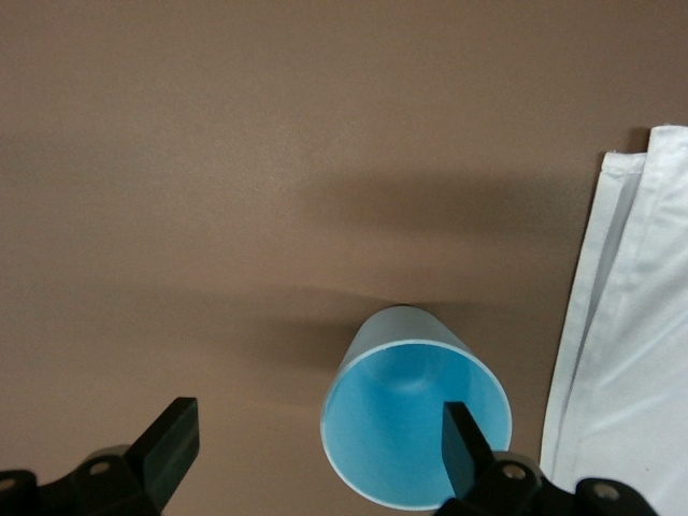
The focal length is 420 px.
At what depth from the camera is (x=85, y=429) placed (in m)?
0.27

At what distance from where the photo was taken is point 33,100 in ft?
0.78

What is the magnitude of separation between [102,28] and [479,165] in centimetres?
22.0

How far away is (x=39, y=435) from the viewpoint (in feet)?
0.90

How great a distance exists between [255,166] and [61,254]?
5.23 inches

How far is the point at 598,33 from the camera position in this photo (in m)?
0.21

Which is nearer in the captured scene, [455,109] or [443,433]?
[443,433]

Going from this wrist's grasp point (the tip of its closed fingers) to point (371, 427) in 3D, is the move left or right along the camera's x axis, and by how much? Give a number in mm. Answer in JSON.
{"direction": "right", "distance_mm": 23}

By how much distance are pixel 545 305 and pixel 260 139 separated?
18.8cm

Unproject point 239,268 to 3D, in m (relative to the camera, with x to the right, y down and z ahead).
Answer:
(-0.064, 0.003, 0.247)

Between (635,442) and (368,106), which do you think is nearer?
(368,106)

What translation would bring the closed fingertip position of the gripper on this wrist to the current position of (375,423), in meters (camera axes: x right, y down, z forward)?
(0.025, 0.023, 0.057)

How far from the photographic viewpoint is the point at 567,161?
224mm

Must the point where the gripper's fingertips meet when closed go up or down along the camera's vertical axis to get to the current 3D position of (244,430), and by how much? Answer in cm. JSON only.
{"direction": "down", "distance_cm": 4.5}

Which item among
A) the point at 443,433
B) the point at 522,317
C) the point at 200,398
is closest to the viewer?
the point at 443,433

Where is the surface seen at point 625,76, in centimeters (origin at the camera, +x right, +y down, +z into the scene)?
(14.4, -9.7, 21.5)

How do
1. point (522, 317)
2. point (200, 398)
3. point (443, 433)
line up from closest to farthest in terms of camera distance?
point (443, 433)
point (522, 317)
point (200, 398)

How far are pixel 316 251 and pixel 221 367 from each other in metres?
0.10

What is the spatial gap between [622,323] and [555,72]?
0.14 metres

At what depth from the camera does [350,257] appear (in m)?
0.24

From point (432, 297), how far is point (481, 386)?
0.06m

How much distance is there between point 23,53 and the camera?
0.761ft

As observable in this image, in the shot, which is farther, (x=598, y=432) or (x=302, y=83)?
(x=598, y=432)

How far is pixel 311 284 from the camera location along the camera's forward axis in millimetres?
246

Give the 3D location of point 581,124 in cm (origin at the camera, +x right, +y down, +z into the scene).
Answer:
(12.5, -7.4, 22.0)

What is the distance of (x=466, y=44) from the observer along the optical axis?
217 millimetres

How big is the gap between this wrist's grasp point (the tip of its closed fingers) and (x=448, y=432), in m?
0.05
